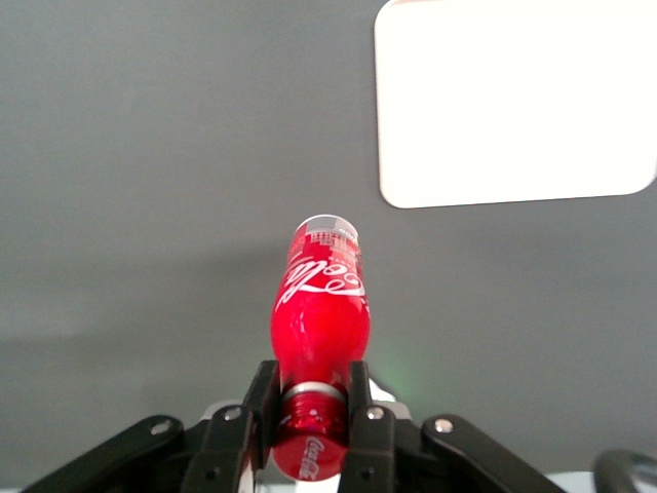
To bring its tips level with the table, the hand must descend 42.8 cm.
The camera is 55.5 cm above the table.
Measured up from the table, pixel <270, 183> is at 0.0 cm.
